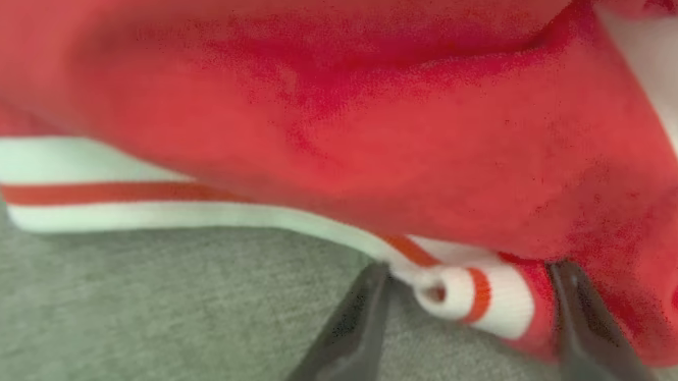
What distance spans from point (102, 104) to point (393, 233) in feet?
0.151

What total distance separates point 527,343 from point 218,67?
6.6cm

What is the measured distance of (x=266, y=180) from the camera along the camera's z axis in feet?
0.261

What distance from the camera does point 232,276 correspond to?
8.8 cm

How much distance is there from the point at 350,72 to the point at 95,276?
52 millimetres

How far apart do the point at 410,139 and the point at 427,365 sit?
1.49 inches

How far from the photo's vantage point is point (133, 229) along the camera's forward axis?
91 mm

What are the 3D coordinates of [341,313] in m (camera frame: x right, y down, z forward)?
(0.000, 0.020, 0.081)

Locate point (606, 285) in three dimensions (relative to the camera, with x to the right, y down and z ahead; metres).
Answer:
(0.048, 0.017, 0.080)

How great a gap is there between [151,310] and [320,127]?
40 millimetres

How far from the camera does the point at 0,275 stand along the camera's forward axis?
88 mm

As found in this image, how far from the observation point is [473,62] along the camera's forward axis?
0.275 feet

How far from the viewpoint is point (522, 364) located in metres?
0.080

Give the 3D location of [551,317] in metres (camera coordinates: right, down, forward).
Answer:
(0.037, 0.022, 0.079)

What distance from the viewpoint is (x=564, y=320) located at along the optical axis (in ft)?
0.248

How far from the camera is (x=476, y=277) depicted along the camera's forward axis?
80mm

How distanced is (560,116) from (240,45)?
5.1 cm

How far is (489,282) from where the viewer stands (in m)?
0.080
